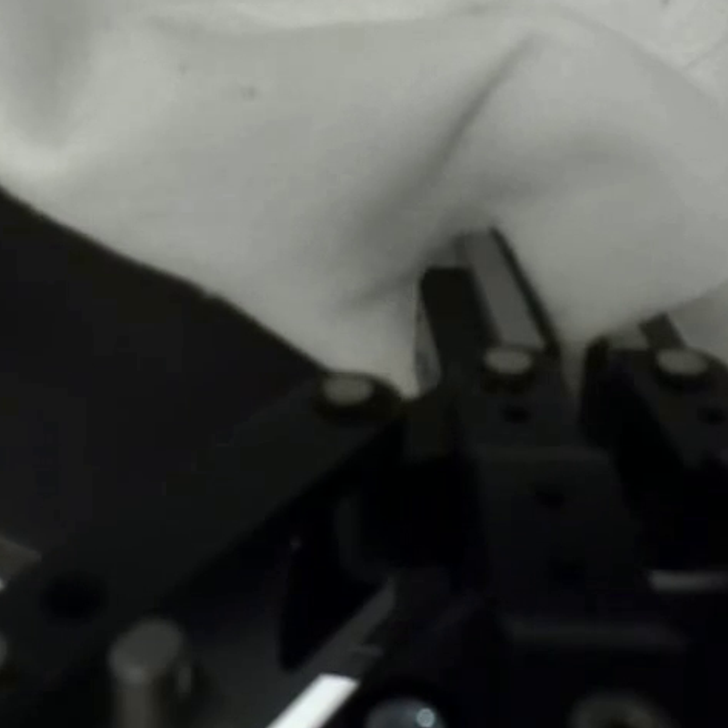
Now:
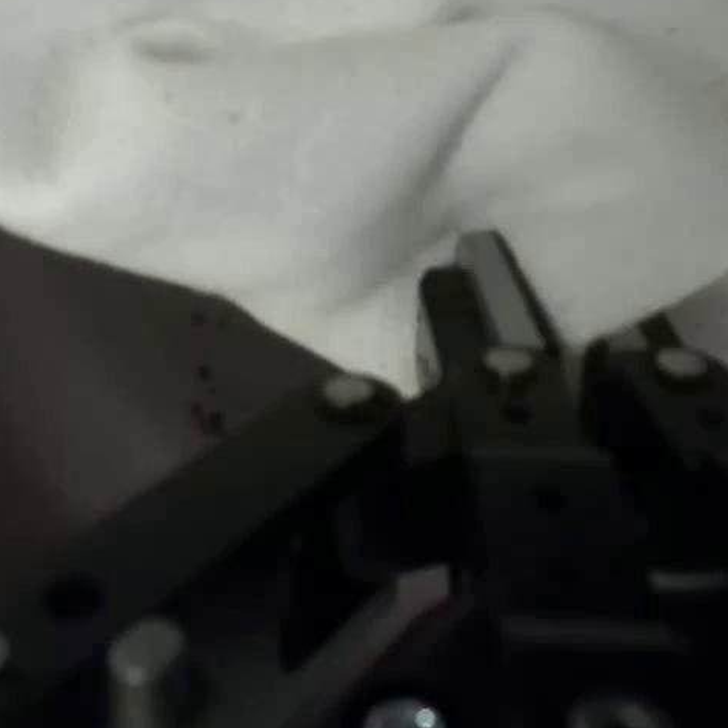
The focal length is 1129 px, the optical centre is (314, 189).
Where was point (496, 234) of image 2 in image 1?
moved
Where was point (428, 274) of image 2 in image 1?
moved
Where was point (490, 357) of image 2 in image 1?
on the gripper
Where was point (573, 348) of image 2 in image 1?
on the gripper
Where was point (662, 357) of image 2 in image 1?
on the gripper
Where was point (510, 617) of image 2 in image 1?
on the gripper
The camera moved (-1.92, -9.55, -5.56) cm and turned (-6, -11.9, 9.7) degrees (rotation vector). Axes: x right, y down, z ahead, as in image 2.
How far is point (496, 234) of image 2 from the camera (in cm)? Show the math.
Match in image 1: it moved, so can't triangulate
Depth by eye ≈ 15.9 cm
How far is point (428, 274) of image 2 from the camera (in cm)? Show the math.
Match in image 1: it moved, so can't triangulate
Depth by eye ≈ 15.8 cm
